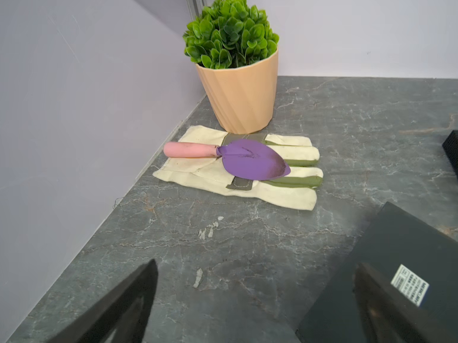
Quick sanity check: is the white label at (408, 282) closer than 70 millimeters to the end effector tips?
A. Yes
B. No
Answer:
B
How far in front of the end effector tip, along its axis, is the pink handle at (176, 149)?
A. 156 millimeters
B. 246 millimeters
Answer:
B
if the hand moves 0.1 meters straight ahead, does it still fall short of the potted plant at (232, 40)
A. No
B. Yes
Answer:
B
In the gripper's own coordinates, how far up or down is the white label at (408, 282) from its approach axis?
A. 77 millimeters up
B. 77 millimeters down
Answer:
B
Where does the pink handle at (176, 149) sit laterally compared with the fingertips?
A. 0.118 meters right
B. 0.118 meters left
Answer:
B
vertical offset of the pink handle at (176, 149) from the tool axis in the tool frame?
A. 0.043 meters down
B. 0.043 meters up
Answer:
A
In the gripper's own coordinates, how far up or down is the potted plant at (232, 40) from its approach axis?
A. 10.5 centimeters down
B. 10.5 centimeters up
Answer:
B
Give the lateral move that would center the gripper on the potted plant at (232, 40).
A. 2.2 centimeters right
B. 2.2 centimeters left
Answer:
B
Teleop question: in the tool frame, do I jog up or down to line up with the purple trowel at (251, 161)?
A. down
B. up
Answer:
A
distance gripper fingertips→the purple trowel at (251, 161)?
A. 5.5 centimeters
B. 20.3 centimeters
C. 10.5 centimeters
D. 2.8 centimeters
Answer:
B
